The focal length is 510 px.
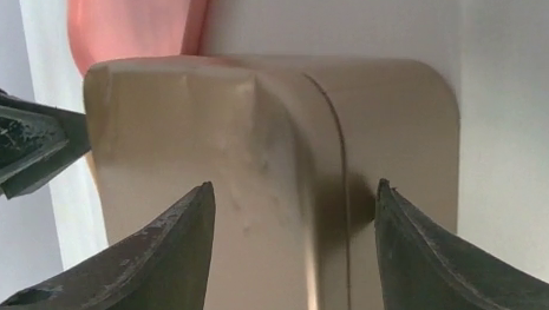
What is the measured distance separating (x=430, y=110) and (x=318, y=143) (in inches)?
1.81

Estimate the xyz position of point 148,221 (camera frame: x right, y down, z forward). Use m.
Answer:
(-0.056, 0.029, 0.233)

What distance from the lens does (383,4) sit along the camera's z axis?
0.187 meters

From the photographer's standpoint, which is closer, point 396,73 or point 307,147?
point 307,147

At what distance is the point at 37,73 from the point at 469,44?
65.4cm

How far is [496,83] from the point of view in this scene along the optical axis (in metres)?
0.156

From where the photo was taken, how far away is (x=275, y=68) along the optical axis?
0.512 ft

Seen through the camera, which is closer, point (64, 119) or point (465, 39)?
point (465, 39)

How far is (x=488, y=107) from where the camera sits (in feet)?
0.524

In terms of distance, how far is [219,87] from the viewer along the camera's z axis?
168mm

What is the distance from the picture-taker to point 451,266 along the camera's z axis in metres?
0.087

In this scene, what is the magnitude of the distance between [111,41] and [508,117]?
355 mm

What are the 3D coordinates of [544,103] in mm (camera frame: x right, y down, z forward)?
(79, -15, 144)

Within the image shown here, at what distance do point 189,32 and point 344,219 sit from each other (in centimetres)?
19.7

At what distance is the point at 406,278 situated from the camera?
109mm

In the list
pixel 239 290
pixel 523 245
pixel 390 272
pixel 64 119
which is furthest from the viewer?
pixel 64 119

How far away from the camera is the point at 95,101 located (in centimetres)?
25.9

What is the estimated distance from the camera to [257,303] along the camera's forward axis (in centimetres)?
17.0

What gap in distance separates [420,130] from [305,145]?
0.141 feet

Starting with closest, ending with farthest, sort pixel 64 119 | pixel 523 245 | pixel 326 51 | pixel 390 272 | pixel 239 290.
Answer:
1. pixel 390 272
2. pixel 523 245
3. pixel 239 290
4. pixel 326 51
5. pixel 64 119

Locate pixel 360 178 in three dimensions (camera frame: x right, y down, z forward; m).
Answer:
(0.025, 0.007, 0.146)

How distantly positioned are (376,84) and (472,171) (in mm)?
47

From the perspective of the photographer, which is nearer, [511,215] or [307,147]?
[307,147]
